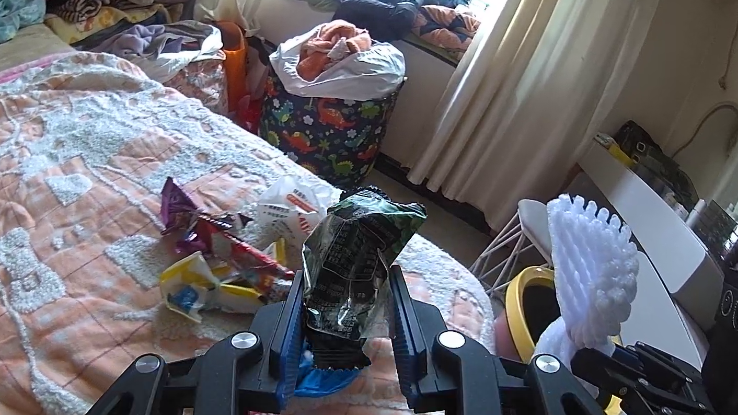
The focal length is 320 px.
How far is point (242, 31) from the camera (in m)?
1.398
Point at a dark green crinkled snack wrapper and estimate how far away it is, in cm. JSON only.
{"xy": [350, 252], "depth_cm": 11.2}
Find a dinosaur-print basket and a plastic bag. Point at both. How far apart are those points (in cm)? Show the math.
Dinosaur-print basket: at (333, 136), depth ~ 114.7 cm
Plastic bag: at (292, 205), depth ~ 28.7 cm
Offset in the image plane ~ 24.5 cm
Depth offset = 114.7 - 28.7 = 86.0 cm
Straight-line distance = sqrt(offset in the image plane**2 + depth offset**2) = sqrt(24.5**2 + 86.0**2) = 89.4 cm
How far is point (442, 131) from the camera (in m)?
1.261
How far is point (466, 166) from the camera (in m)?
1.320
